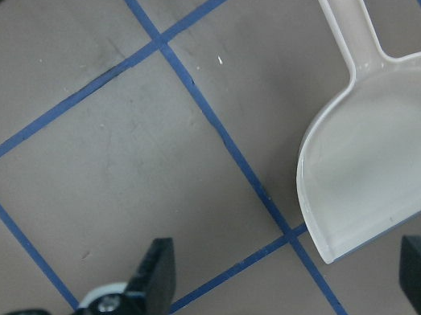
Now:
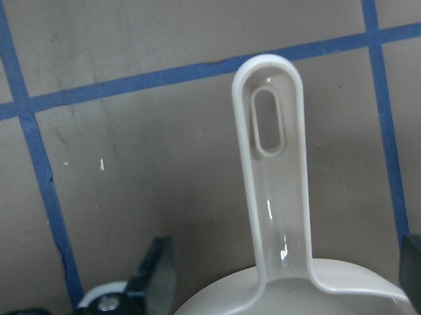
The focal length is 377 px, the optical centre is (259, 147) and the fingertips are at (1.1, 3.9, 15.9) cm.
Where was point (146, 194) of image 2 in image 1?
[254, 69]
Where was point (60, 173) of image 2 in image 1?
[197, 76]
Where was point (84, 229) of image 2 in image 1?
[224, 106]
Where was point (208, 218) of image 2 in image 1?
[300, 70]
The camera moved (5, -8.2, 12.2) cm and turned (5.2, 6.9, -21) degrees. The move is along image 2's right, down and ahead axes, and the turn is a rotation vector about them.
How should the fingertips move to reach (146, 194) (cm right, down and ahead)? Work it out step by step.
Match in image 1: (254, 69)
Lens distortion: small
Without the rotation = (254, 69) rotated by (-5.2, -6.9, 21) degrees = (232, 98)
Disparity in y = 98 − 194 = -96 px
Pixels from centre = 98 − 147 = -49 px
Depth = (focal length × move down − pixels from centre × move ahead) / disparity = (377 × (-8.2) − (-49) × 12.2) / (-96) = (-3091.4 − (-597.8)) / (-96) = -2493.6 / (-96) = 26.0 cm
Right of the camera = (x − centre x) × depth / focal length = (146 − 259) × 26.0 / 377 = -7.8 cm
Down from the camera = (y − centre y) × depth / focal length = (194 − 147) × 26.0 / 377 = 3.2 cm
From the fingertips = (right, down, depth) − fingertips = (-7.8, 3.2, 26.0) − (1.1, 3.9, 15.9) = (-8.9, -0.7, 10.1) cm
Would the fingertips close on that exact spot? no
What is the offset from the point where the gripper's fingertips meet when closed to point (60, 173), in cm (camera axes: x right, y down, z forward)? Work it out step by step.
Match in image 1: (197, 76)
Lens distortion: small
Without the rotation = (197, 76) rotated by (-5.2, -6.9, 21) degrees = (176, 83)
Disparity in x = 176 − 60 = 116 px
Pixels from centre = 176 − 259 = -83 px
Depth = (focal length × move right − pixels from centre × move ahead) / disparity = (377 × 5 − (-83) × 12.2) / 116 = (1885 − (-1012.6)) / 116 = 2897.6 / 116 = 25.0 cm
Right of the camera = (x − centre x) × depth / focal length = (60 − 259) × 25.0 / 377 = -13.2 cm
Down from the camera = (y − centre y) × depth / focal length = (173 − 147) × 25.0 / 377 = 1.7 cm
From the fingertips = (right, down, depth) − fingertips = (-13.2, 1.7, 25.0) − (1.1, 3.9, 15.9) = (-14.3, -2.2, 9.1) cm
Would the fingertips close on that exact spot? no
